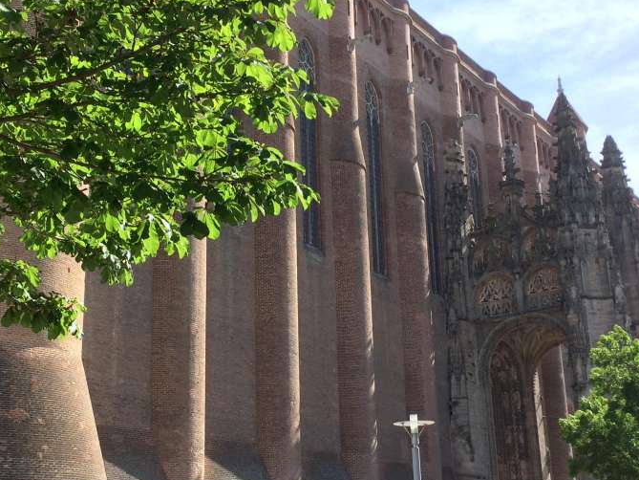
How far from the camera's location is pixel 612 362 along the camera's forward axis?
27741mm

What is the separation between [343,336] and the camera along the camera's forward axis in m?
30.4

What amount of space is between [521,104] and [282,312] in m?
26.8

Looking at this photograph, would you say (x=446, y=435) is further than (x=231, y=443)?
Yes

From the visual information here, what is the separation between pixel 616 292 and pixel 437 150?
10589mm

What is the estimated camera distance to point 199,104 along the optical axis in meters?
8.34

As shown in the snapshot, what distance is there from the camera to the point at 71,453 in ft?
55.3

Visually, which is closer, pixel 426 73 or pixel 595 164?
pixel 426 73

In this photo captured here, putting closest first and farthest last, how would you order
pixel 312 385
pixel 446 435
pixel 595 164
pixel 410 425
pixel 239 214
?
1. pixel 239 214
2. pixel 410 425
3. pixel 312 385
4. pixel 446 435
5. pixel 595 164

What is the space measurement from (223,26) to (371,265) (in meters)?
25.5

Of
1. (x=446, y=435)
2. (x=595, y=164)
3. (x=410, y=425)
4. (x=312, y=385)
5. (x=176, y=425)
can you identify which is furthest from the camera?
(x=595, y=164)

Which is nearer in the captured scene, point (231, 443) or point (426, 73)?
point (231, 443)

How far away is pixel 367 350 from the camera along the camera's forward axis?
1197 inches

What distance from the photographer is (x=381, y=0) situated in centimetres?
3744

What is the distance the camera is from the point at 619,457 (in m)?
26.1

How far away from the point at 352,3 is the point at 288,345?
1499cm

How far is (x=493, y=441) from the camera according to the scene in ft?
123

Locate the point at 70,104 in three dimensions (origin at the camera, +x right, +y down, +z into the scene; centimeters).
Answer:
(-206, -112, 789)

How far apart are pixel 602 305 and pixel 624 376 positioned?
6.36 m

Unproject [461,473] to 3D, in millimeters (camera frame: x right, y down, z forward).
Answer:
(5108, 8384, 34400)

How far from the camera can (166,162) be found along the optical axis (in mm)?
8174

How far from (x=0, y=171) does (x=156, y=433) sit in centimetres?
1477

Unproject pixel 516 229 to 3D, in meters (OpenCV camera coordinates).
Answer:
(7.52, -0.38, 36.74)
